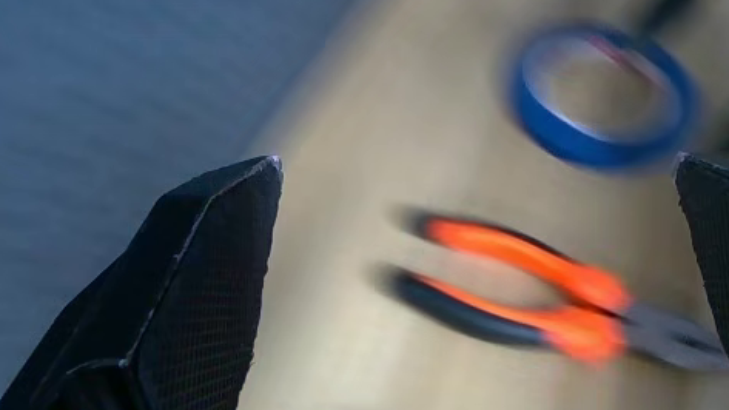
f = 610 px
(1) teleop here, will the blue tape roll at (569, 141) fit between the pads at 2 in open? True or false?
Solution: False
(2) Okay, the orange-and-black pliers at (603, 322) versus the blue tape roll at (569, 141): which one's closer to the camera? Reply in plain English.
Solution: The orange-and-black pliers is closer.
